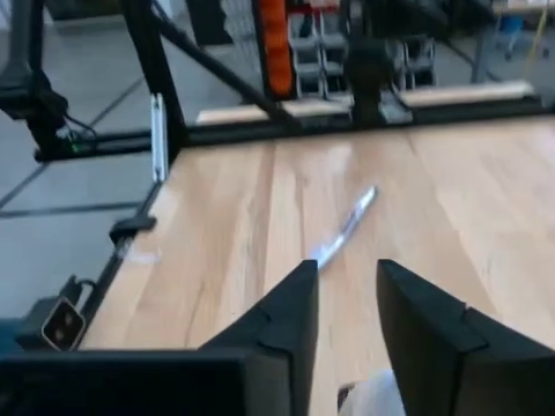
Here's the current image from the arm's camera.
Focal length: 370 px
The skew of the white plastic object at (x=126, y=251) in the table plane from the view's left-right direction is 28 degrees.
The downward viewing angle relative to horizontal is 36 degrees.
